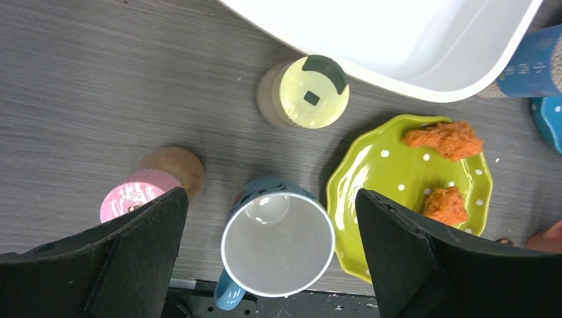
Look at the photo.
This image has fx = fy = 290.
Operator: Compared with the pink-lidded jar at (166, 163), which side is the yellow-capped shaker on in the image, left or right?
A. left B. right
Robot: B.
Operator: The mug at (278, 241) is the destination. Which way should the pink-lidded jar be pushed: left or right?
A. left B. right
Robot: B.
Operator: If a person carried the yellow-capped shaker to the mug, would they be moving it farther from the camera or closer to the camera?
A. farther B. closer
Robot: A.
